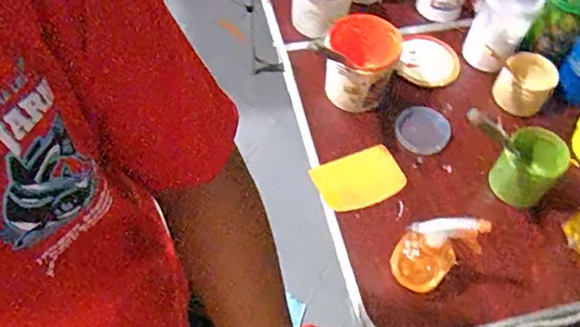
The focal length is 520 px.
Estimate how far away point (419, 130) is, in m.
0.914
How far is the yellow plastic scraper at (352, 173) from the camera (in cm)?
84.4
